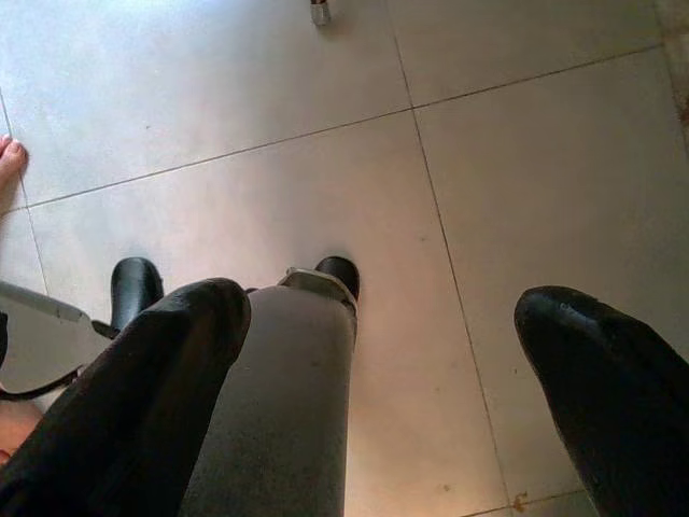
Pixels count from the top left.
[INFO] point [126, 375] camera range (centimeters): 6.2
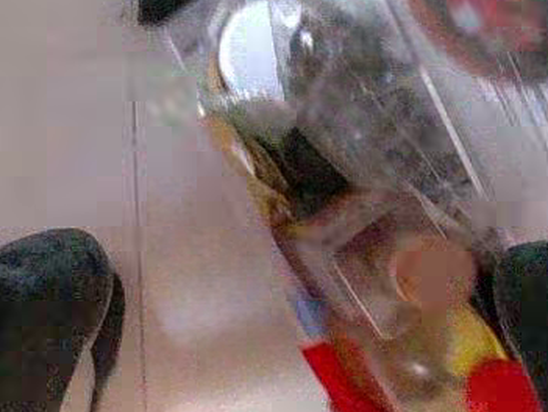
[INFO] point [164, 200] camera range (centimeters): 65.4
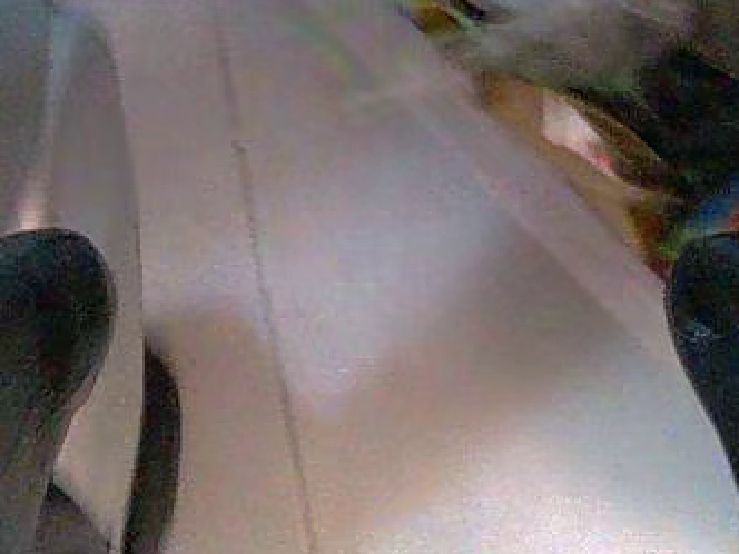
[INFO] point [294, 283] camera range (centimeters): 54.2
